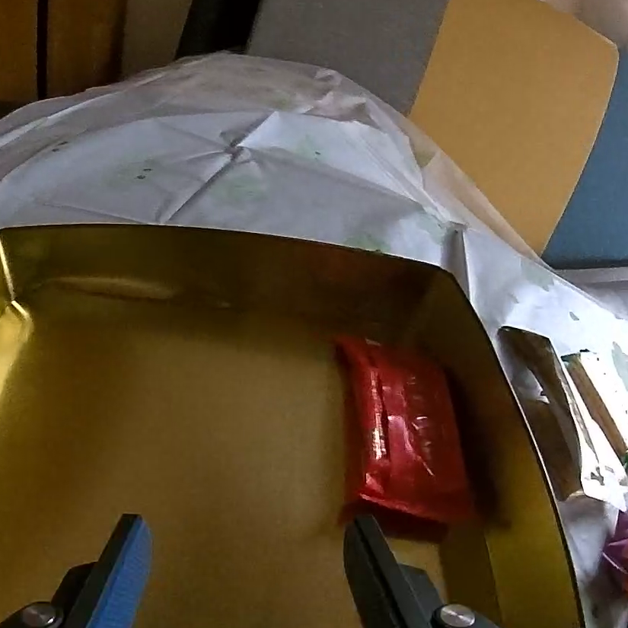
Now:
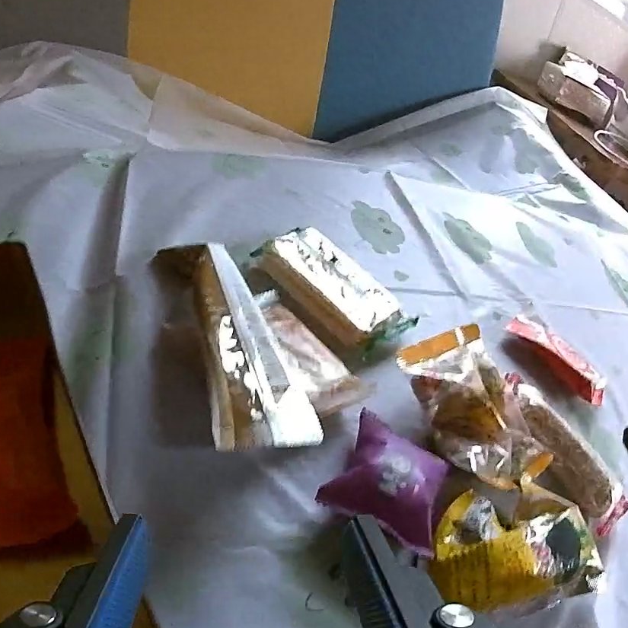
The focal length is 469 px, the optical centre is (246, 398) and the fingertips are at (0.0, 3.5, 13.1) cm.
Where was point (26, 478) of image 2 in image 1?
[438, 470]
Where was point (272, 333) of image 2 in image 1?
[594, 428]
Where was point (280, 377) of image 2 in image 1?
[609, 461]
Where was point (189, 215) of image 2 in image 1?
[513, 304]
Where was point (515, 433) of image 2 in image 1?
out of view
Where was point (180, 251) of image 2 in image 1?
[525, 335]
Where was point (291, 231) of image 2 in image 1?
[585, 350]
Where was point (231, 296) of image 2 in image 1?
[570, 388]
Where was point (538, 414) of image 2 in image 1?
out of view
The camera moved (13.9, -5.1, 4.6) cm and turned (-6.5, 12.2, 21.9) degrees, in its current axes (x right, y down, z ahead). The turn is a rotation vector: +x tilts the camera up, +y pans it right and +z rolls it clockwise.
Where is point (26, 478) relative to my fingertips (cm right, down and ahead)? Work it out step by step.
Same point in image 1: (438, 470)
Lens distortion: too large to triangulate
Depth ≈ 17.7 cm
Right of the camera ≈ -9.1 cm
Down from the camera ≈ 3.3 cm
From the fingertips = (right, down, depth) - fingertips = (-9.1, 3.3, 17.7) - (0.0, 3.5, 13.1) = (-9.1, -0.2, 4.6) cm
Between the fingers? no
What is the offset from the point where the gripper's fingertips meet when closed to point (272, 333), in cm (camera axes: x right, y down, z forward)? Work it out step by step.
Same point in image 1: (594, 428)
Lens distortion: too large to triangulate
Depth ≈ 22.1 cm
Right of the camera = (x - centre x) × depth / focal length = (272 - 246) × 22.1 / 469 = 1.2 cm
Down from the camera = (y - centre y) × depth / focal length = (333 - 398) × 22.1 / 469 = -3.1 cm
From the fingertips = (right, down, depth) - fingertips = (1.2, -3.1, 22.1) - (0.0, 3.5, 13.1) = (1.2, -6.6, 9.0) cm
Between the fingers? no
